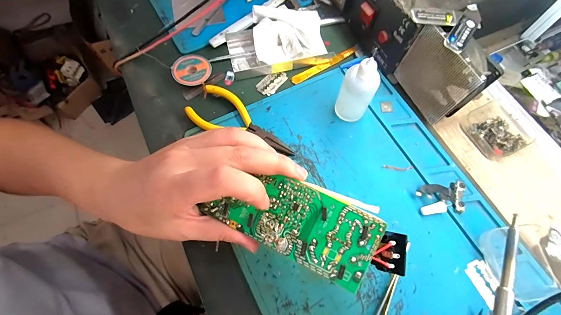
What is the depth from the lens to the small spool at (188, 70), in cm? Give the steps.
Edge pixels: (170, 69), (212, 69)
Physical span across the view ≈ 5.0 cm
Span in pixels = 212 − 170 = 42 px
Focal length ≈ 280 px
Depth = focal length × physical span ÷ span in pixels = 280 × 5.0 ÷ 42 = 33.3 cm
